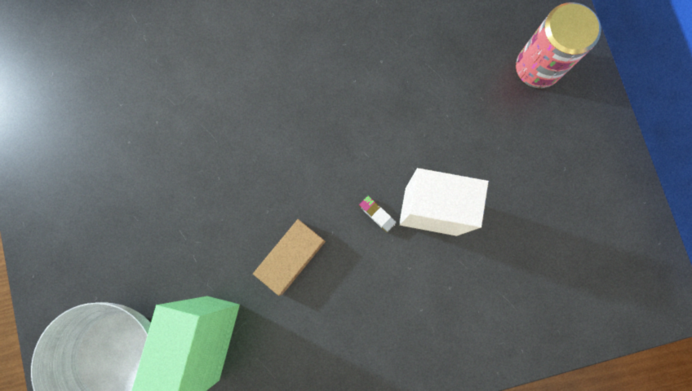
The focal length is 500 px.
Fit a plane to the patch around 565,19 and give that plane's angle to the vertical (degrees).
90
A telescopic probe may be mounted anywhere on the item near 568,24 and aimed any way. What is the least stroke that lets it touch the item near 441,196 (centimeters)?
19
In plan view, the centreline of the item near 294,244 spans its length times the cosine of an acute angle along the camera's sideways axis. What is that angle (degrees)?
51
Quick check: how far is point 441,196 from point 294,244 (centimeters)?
21
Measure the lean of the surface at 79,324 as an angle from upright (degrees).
23
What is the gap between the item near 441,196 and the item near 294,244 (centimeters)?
10
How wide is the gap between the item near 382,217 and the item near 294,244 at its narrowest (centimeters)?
7
